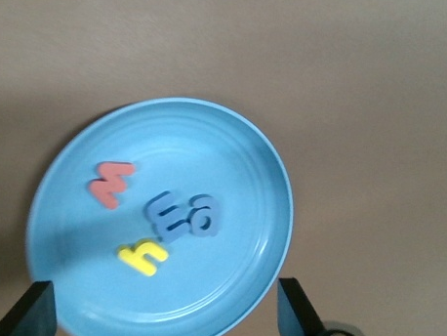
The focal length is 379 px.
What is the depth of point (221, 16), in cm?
28.3
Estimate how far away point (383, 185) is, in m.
0.361
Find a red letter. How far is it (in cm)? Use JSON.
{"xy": [110, 182], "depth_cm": 26.8}
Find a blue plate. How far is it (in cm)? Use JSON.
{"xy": [258, 293], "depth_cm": 30.7}
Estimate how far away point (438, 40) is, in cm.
35.3
